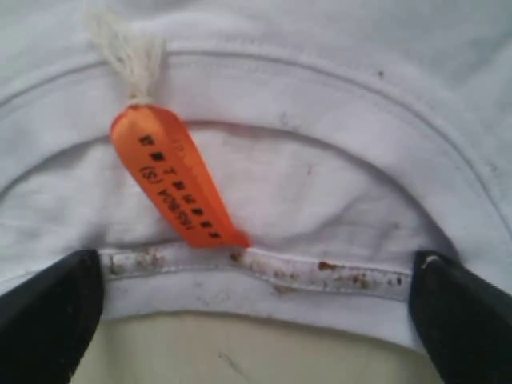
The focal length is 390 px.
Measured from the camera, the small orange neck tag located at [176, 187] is 10.2 cm away.
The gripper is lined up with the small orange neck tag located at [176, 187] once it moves 2.2 cm left and 3.3 cm up.
